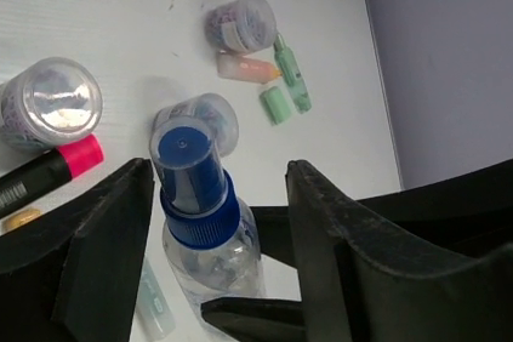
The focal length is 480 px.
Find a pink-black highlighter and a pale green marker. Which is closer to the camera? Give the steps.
Pink-black highlighter: at (44, 175), depth ~ 33.4 cm
Pale green marker: at (284, 55), depth ~ 59.9 cm
Depths: 33.4 < 59.9
Closer to the camera: pink-black highlighter
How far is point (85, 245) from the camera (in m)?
0.08
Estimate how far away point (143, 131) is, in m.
0.42
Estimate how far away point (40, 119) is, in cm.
30.7
